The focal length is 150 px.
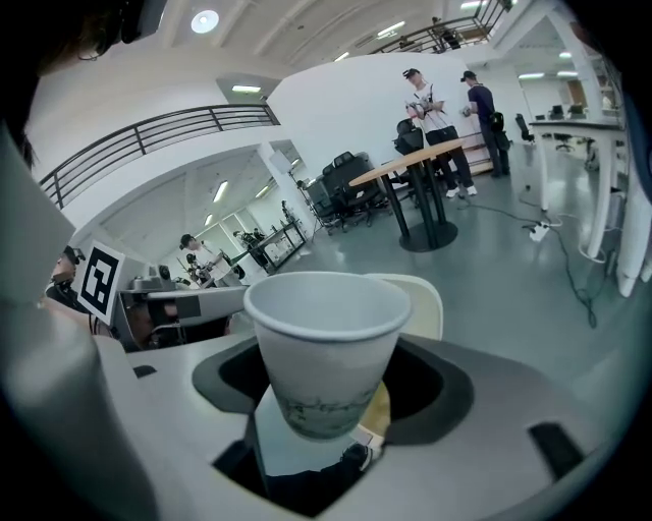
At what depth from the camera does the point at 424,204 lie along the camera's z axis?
956 mm

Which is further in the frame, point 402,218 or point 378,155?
point 378,155

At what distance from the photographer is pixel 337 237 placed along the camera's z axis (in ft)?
8.100

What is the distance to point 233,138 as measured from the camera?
218.1 centimetres

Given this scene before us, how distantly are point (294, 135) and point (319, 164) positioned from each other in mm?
957

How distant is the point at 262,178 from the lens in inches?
202.08

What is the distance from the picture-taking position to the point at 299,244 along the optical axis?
325.1cm

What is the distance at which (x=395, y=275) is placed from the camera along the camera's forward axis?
248 mm

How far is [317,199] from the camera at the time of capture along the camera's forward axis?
9.484 feet

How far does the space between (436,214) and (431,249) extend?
717 mm

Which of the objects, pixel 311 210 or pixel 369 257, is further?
pixel 311 210

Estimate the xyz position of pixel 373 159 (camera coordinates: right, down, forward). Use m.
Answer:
(0.851, -1.824, 2.462)

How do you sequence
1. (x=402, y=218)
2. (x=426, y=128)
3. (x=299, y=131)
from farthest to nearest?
(x=299, y=131), (x=426, y=128), (x=402, y=218)

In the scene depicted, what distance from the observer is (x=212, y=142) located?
1896mm

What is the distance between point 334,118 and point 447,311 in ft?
11.277

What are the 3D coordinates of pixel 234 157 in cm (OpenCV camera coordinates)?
(-213.0, -236.9, 288.2)

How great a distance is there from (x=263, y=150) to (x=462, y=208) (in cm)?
357.2

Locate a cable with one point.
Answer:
[571, 274]

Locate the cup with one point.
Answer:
(324, 335)
